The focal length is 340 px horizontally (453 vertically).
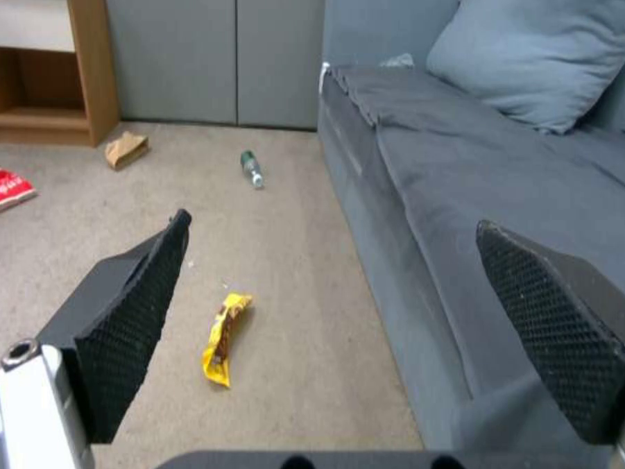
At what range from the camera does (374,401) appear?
22.97 inches

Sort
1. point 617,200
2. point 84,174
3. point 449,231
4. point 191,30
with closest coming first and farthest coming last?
1. point 449,231
2. point 617,200
3. point 84,174
4. point 191,30

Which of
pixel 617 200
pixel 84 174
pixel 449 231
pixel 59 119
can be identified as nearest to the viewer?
pixel 449 231

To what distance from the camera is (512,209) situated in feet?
1.523

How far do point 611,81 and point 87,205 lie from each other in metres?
1.405

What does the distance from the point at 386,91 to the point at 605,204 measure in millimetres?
557

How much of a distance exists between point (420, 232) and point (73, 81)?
1.555m

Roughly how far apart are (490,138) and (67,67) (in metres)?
1.589

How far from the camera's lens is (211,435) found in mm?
514

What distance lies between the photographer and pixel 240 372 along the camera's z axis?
60.4 cm

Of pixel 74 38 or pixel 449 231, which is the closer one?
pixel 449 231

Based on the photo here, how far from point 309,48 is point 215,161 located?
61.9cm

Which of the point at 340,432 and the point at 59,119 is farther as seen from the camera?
the point at 59,119

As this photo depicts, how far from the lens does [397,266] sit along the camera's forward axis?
23.00 inches

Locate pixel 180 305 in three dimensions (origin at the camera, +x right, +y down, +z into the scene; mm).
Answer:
(-279, 113, 717)

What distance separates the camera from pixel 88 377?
0.069 m

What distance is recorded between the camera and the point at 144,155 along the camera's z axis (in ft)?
4.222

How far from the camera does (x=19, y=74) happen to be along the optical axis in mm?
1377

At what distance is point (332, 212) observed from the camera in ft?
3.590

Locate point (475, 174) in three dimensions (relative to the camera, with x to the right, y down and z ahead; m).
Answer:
(0.261, -0.072, 0.545)

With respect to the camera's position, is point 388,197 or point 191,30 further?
point 191,30

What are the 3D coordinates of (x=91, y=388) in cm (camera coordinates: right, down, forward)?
(-4.6, 2.4, 7.0)

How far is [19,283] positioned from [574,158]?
1182mm
